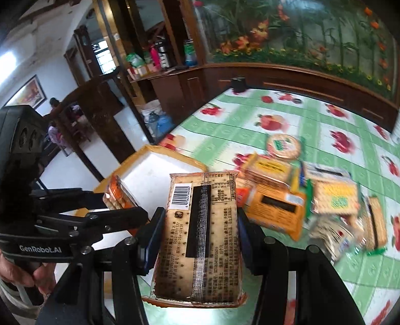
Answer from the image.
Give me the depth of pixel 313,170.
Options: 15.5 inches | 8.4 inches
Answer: 8.4 inches
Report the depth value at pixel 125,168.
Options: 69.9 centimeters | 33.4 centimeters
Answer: 33.4 centimeters
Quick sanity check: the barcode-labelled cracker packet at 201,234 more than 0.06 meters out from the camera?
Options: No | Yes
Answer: Yes
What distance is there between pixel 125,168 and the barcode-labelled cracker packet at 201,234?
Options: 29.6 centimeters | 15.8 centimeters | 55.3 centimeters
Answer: 29.6 centimeters
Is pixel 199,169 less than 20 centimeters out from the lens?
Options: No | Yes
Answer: No
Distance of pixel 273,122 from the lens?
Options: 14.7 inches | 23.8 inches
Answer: 14.7 inches
